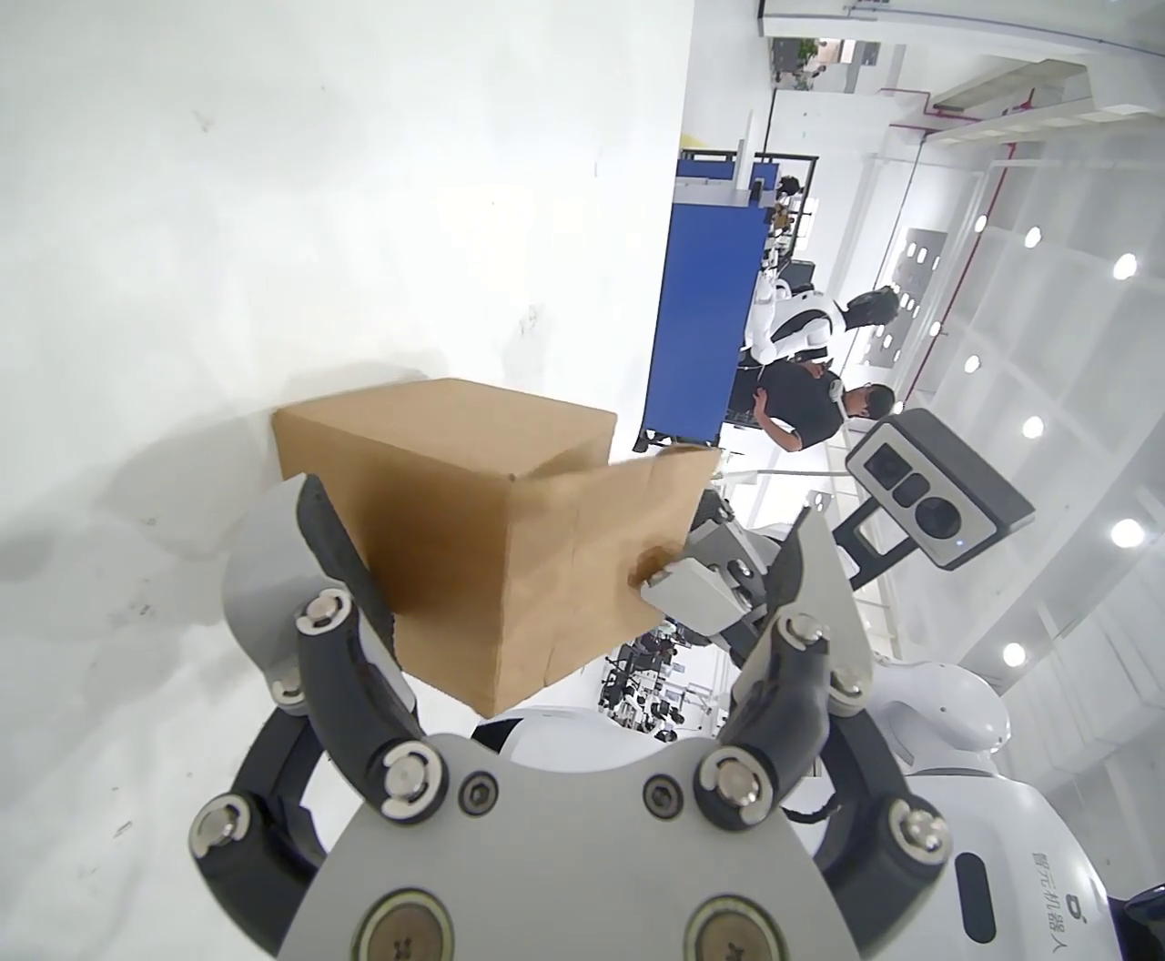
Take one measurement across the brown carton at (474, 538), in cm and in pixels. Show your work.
True span ≈ 12.7 cm
Edge pixels: (282, 470), (639, 597)
Span in pixels = √((639 − 282)² + (597 − 470)²) = 379 px
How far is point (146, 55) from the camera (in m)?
0.073
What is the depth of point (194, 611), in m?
0.115
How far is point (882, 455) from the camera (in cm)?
19.3
